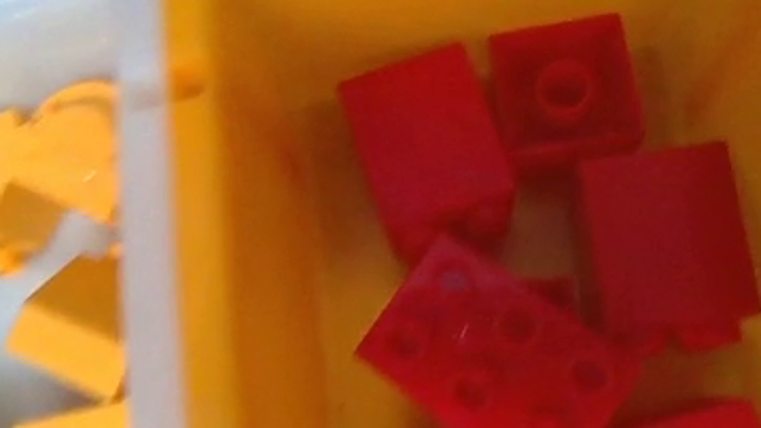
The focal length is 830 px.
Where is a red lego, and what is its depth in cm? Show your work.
Location: (425, 136)
Edge pixels: (367, 179), (497, 134)
Apparent span = √((497 − 367)² + (179 − 134)²) = 138 px
Real span ≈ 3.1 cm
Depth = focal length × real span ÷ apparent span = 830 × 3.1 ÷ 138 = 18.6 cm
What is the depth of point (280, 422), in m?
0.164
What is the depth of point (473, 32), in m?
0.199
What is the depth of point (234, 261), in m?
0.149
